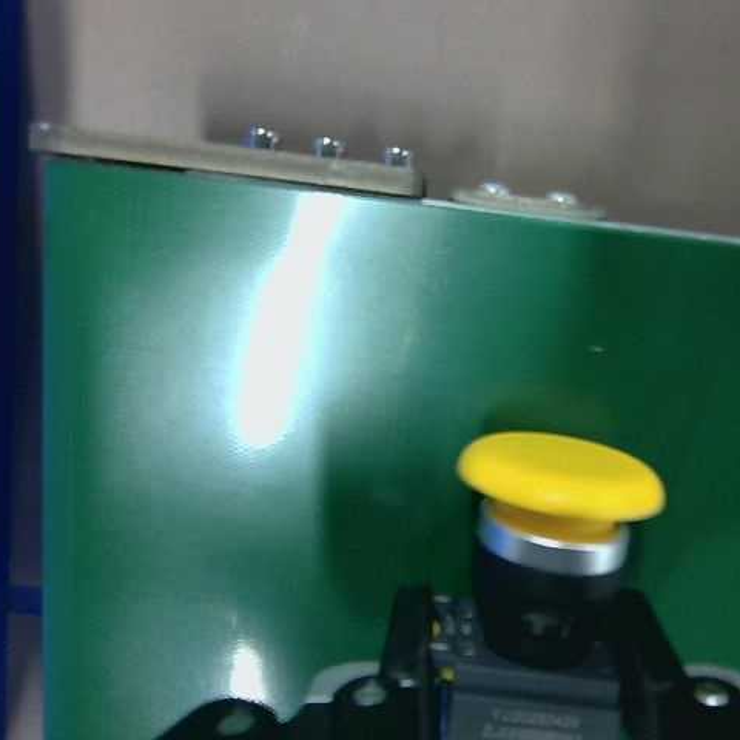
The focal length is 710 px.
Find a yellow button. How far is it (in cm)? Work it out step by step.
Location: (535, 470)
Edge pixels: (461, 456), (663, 496)
Size in the image = sqrt((663 - 461)^2 + (496 - 456)^2) = 206 px
Physical size: about 4.1 cm
Distance from the camera = focal length * physical size / size in the image = 710 * 4.1 / 206 = 14.1 cm
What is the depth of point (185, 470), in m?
0.160
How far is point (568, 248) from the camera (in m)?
0.152
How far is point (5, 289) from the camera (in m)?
0.217
